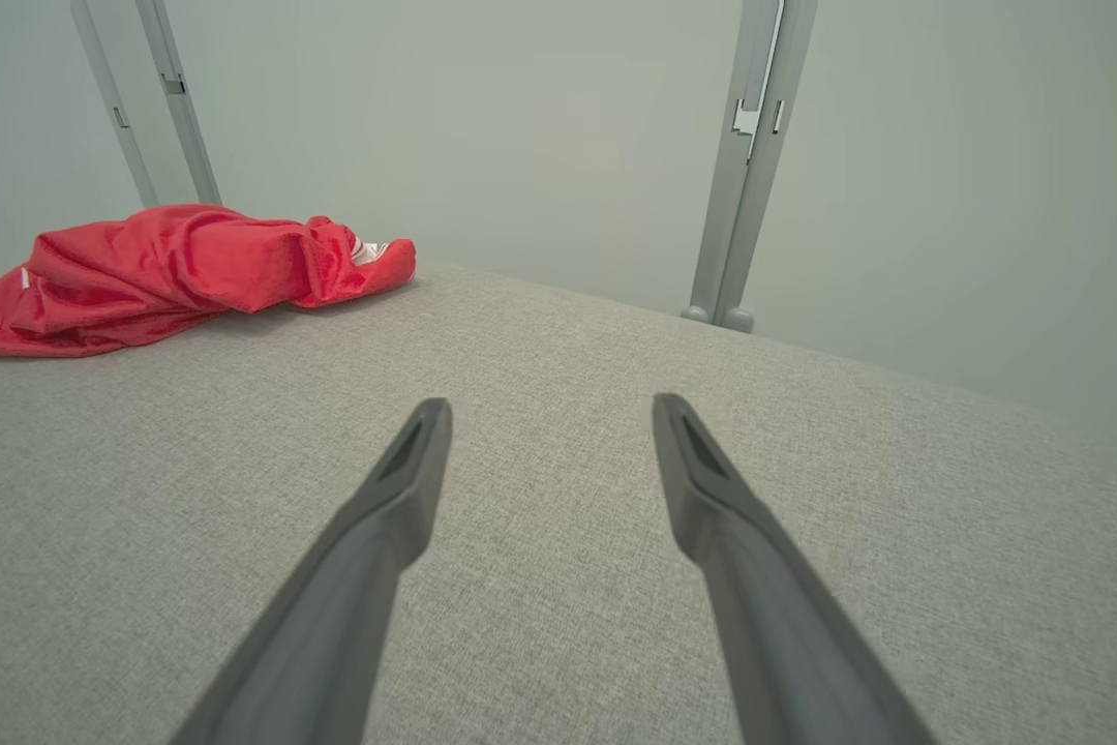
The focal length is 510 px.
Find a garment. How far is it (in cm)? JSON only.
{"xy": [172, 274], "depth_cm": 34.7}
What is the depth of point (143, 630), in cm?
19.4
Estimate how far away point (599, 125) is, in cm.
63.0
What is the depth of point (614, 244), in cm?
69.7
